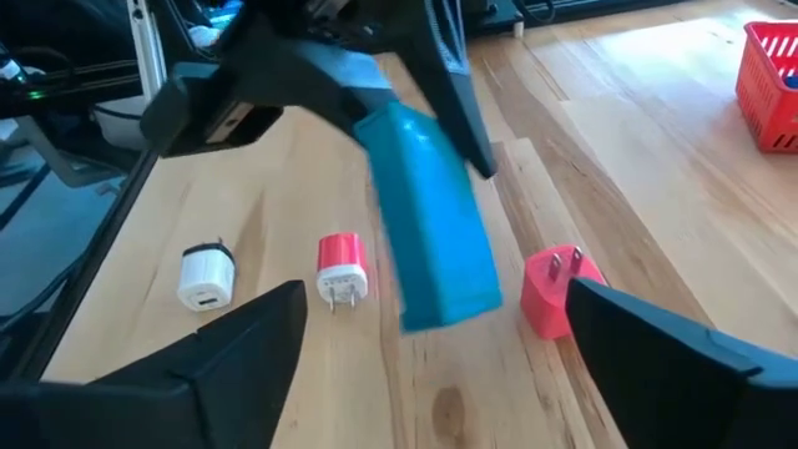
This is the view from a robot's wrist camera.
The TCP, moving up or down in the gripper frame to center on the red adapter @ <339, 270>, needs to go 55 mm down.
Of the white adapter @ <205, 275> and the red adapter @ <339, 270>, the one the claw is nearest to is the red adapter.
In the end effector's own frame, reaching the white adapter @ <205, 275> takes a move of 140 mm left, 64 mm down and 133 mm forward.
